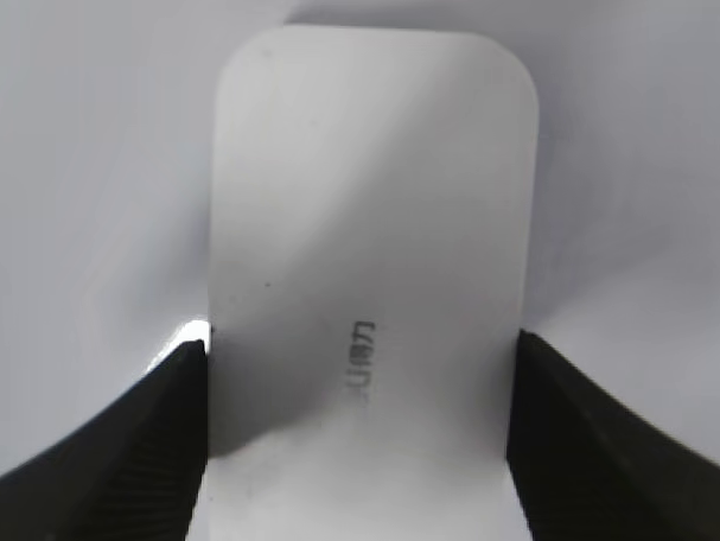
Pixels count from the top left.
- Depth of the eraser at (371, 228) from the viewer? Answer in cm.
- roughly 10.8cm
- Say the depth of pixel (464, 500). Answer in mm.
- roughly 117mm
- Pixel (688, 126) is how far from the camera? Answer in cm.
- roughly 14.5cm
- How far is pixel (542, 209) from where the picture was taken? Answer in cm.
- roughly 15.0cm
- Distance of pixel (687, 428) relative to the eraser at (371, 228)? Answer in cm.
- roughly 11.6cm
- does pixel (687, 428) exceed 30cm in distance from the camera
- no
